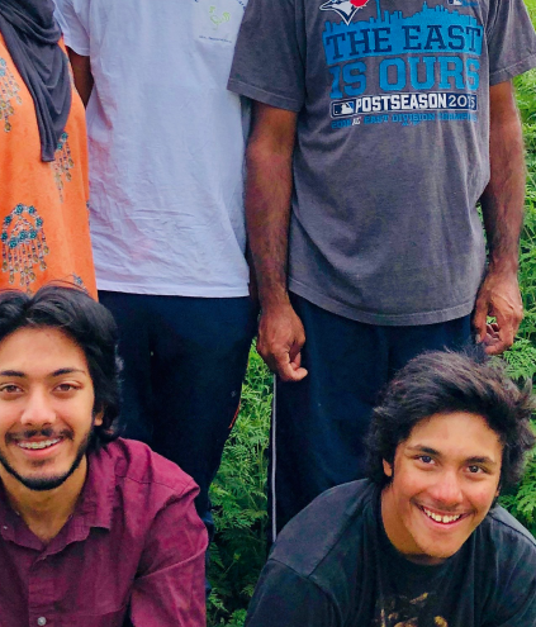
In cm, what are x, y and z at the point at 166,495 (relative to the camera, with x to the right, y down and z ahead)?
(-20, 35, 205)

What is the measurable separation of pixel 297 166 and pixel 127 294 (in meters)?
0.54

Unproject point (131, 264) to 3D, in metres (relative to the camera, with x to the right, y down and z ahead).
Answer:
(-0.34, -0.12, 2.62)

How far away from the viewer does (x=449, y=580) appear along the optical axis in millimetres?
2222

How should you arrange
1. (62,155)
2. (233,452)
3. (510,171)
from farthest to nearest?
1. (233,452)
2. (510,171)
3. (62,155)

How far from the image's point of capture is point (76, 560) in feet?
6.60

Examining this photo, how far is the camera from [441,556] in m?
2.17

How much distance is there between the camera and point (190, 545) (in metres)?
2.06

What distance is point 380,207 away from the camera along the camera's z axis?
98.9 inches

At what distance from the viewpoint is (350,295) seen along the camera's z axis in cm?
256

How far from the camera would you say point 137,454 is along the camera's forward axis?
83.2 inches

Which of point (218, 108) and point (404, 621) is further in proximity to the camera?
point (218, 108)

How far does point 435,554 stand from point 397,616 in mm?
180

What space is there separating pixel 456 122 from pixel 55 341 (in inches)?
45.0

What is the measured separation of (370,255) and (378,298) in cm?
10

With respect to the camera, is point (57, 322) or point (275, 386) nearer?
point (57, 322)

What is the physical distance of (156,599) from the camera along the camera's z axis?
6.61 feet

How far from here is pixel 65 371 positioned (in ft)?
6.52

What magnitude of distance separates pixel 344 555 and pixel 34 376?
28.3 inches

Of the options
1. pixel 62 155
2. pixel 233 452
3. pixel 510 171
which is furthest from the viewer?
pixel 233 452

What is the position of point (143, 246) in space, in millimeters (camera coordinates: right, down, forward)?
(-310, -167, 2611)

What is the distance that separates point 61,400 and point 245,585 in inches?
69.3

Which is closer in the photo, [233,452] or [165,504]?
[165,504]
